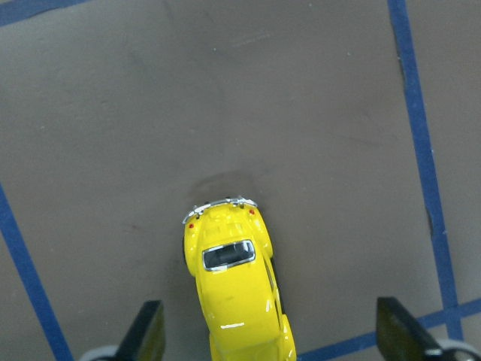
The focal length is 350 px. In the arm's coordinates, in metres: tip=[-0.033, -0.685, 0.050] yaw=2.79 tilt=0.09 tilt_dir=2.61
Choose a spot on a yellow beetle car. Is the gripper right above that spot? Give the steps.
Yellow beetle car: at (228, 247)
Spot straight below the gripper: (264, 296)
Gap right in the picture ≈ -0.017 m
Gap up in the picture ≈ 0.023 m
Picture right, in the arm's axes = (cos(yaw), sin(yaw)) = (cos(2.79), sin(2.79)) = (-0.939, 0.344)
Picture up, in the arm's axes = (-sin(yaw), cos(yaw)) = (-0.344, -0.939)
Move = gap right × picture right + gap up × picture up = -0.017 × (-0.939, 0.344) + 0.023 × (-0.344, -0.939) = (0.008, -0.027) m
Goal = tip + move = (-0.033, -0.685) + (0.008, -0.027) = (-0.025, -0.712) m
Distance to move = √(0.008² + (-0.027)²) = 0.028 m
Lined up (within 0.02 m)? 0.028 ≥ 0.02, so no
